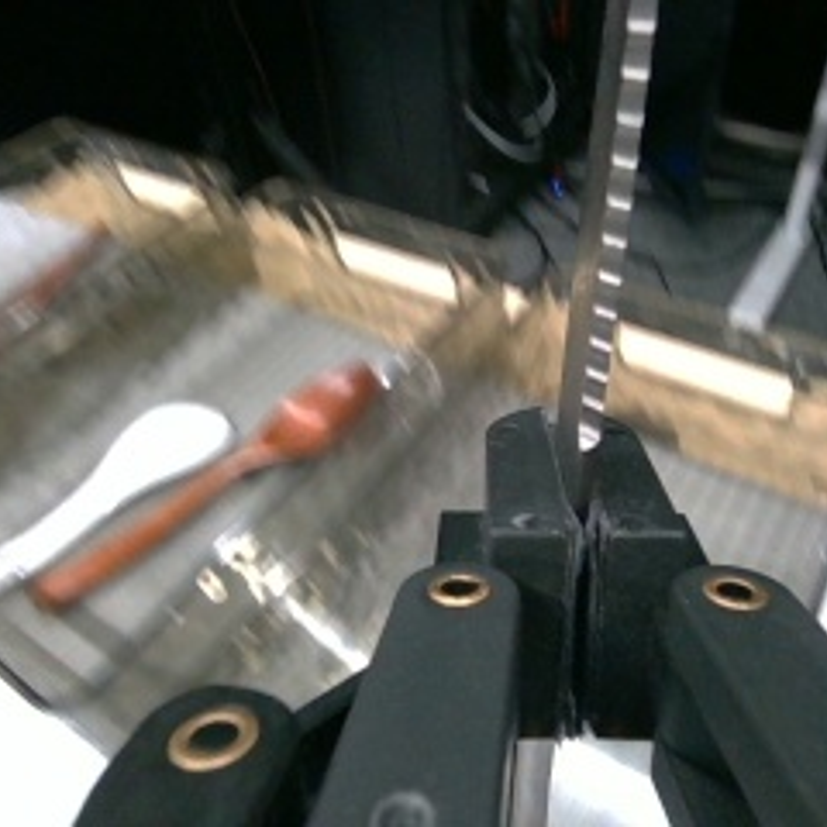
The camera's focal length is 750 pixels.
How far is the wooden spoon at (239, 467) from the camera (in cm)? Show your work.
Real size ≈ 18.0 cm
Edge pixels: (39, 601), (377, 376)
Size in the image = √((377 − 39)² + (601 − 376)²) = 406 px
Distance = focal length × real size / size in the image = 750 × 18.0 / 406 = 33.3 cm
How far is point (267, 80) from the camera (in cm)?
144.3
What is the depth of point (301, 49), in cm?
138.9
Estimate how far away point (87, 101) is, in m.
1.137
